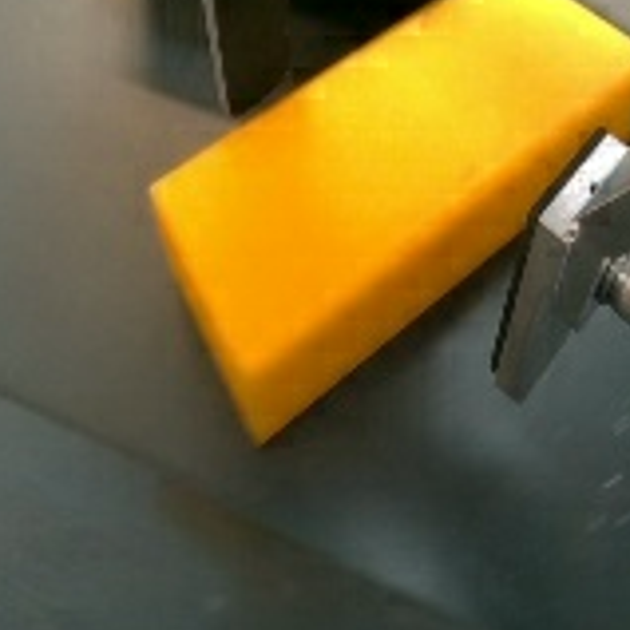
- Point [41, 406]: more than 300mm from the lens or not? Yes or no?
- no
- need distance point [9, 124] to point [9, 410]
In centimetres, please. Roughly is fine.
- That's roughly 9cm.
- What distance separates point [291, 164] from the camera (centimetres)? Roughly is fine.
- The depth is 15cm.
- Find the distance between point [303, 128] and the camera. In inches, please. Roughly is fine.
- Point [303, 128] sits about 6in away.
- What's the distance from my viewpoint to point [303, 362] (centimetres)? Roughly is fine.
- Somewhere near 14cm.
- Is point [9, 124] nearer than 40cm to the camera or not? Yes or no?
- yes
